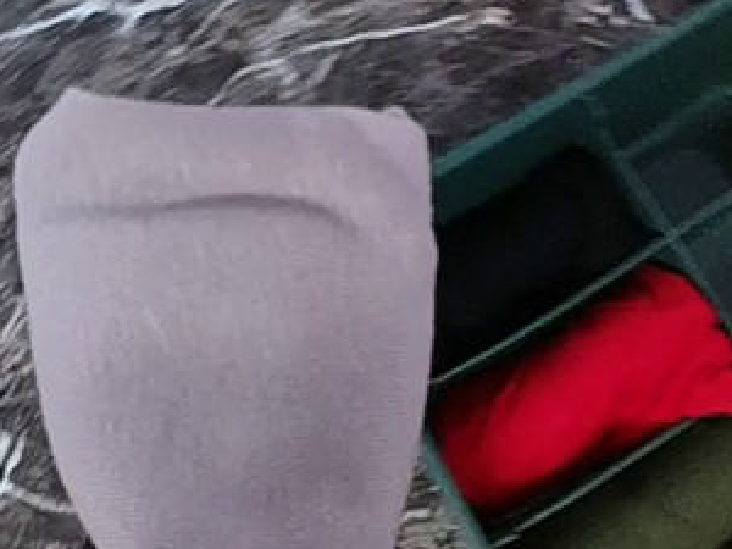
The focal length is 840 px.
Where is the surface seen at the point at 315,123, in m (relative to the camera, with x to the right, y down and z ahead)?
(-0.005, -0.016, 0.090)

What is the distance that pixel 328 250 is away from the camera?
8.3 cm

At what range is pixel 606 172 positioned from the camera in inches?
12.42

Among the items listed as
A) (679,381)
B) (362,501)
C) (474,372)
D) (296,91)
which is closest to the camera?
(362,501)

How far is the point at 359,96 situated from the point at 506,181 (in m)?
0.10

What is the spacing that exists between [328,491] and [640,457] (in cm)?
23.4

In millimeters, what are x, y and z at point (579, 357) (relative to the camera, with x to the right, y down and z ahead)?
(77, 31, 296)

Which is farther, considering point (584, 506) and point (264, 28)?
point (264, 28)

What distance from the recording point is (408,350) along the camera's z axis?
0.09 meters

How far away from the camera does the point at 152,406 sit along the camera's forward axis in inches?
3.12

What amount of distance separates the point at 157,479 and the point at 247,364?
0.57 inches

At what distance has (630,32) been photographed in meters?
0.40

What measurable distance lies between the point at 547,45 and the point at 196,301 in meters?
0.35

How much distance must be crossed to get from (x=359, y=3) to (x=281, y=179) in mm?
347

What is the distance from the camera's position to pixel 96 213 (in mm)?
85

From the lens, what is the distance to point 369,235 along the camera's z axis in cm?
8.5

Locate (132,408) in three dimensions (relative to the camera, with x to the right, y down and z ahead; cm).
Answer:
(-2.3, 1.4, 7.9)

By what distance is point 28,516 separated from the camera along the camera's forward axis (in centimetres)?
34.9

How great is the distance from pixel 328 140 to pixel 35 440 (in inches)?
12.61

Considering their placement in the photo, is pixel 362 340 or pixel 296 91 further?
pixel 296 91

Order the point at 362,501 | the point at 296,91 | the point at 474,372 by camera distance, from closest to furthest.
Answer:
the point at 362,501 → the point at 474,372 → the point at 296,91

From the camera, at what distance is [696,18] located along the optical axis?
0.997ft

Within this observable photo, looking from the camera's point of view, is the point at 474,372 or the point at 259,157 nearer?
the point at 259,157
